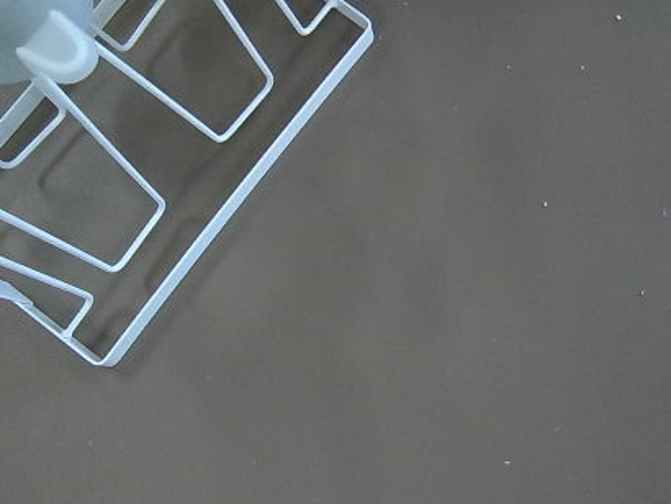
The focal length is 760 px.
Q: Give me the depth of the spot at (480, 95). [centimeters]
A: roughly 40.3 cm
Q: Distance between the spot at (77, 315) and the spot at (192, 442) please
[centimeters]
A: roughly 9.1 cm
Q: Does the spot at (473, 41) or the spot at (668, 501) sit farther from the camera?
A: the spot at (473, 41)
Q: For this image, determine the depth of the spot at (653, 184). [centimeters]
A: roughly 38.0 cm
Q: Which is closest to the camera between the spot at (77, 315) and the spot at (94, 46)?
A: the spot at (94, 46)
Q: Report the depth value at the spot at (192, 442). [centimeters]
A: roughly 39.0 cm
